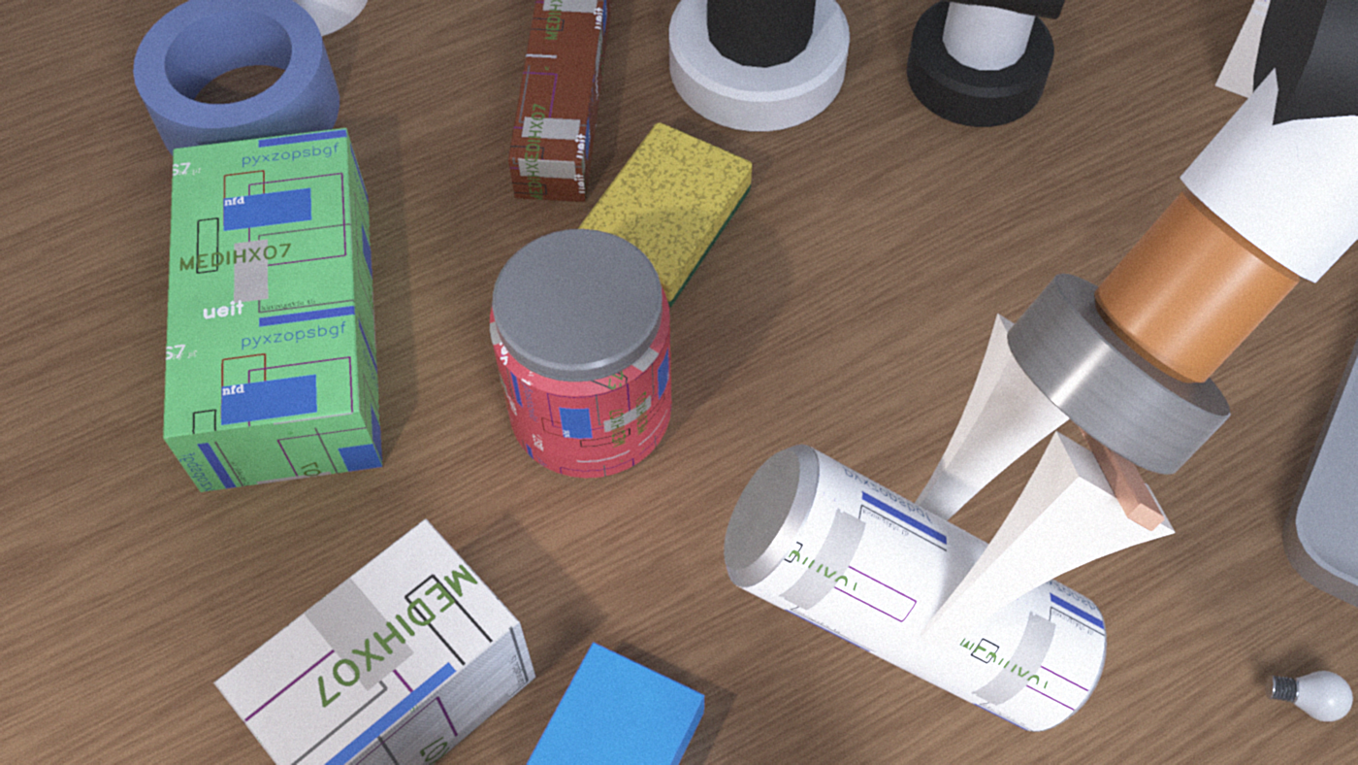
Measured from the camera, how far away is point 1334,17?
1.208 feet

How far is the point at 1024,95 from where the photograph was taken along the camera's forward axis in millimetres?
847

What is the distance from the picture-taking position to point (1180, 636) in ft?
2.30

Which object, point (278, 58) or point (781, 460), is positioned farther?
point (278, 58)

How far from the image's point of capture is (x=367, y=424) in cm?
71.7

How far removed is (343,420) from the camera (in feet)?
2.31

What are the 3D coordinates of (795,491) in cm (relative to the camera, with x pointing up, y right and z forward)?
(-3.5, 3.8, 45.3)

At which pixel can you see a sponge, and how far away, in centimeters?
(673, 202), 80.7 centimeters

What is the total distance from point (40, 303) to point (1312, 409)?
721 millimetres

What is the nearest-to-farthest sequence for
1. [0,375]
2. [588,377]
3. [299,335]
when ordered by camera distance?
[588,377] < [299,335] < [0,375]

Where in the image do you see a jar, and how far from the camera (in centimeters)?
[583,351], 65.3 centimeters

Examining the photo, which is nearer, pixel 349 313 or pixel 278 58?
pixel 349 313

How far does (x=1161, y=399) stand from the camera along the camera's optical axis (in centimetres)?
41.3

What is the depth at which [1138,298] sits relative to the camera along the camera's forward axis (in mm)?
422

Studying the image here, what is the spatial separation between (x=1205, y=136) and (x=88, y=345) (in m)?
0.68

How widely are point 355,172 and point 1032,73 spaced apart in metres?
0.41

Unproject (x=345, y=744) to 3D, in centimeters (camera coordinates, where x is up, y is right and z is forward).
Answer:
(-15.5, -14.3, 59.6)

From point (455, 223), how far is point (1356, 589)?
53.0 centimetres

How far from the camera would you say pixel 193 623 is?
70.7cm
